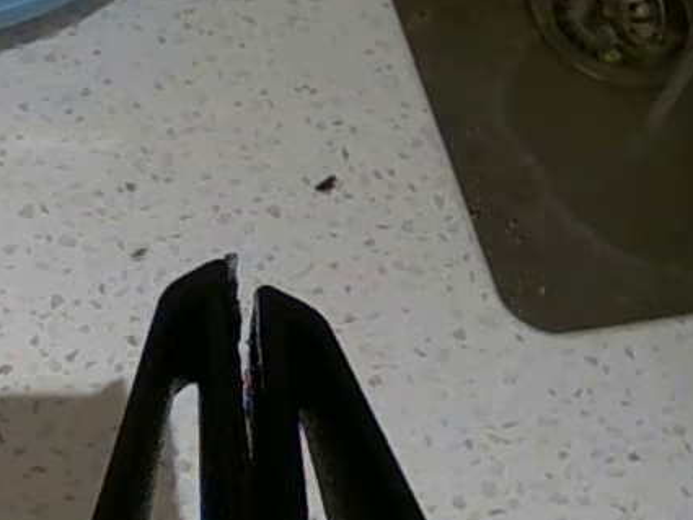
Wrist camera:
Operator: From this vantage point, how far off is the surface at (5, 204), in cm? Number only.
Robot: 28.7
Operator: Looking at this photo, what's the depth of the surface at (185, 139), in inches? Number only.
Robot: 12.3
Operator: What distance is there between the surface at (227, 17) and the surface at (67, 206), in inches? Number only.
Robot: 3.4
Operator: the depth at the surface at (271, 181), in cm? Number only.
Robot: 31.2
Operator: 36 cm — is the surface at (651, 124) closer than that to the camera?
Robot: no
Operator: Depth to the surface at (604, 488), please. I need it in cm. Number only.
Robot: 28.9
